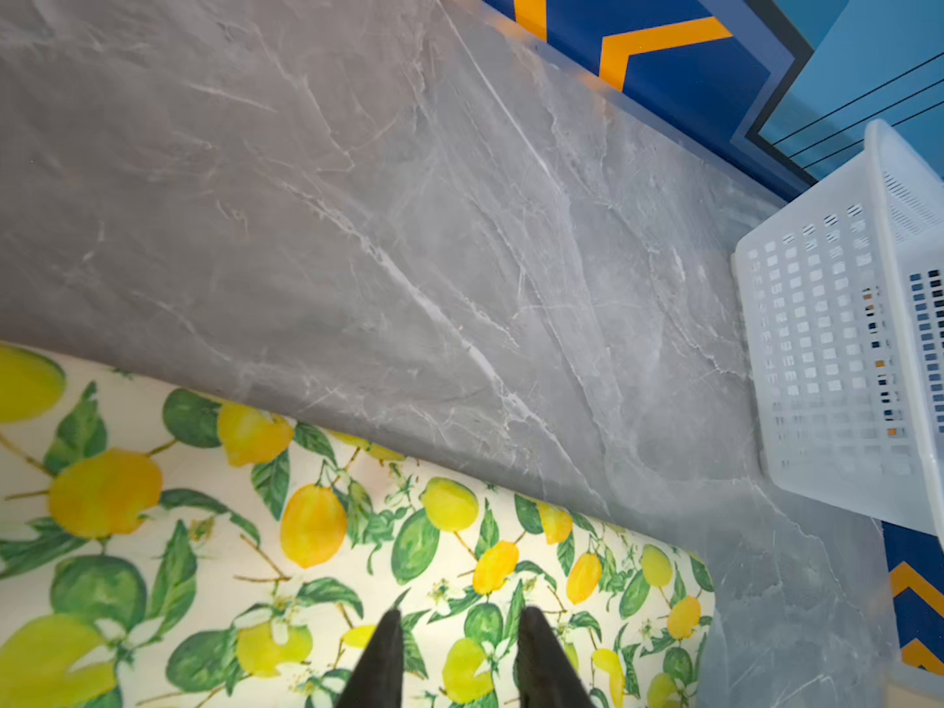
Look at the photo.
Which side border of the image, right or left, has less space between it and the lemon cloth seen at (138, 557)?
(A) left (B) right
A
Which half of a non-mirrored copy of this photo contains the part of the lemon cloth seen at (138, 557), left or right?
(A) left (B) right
A
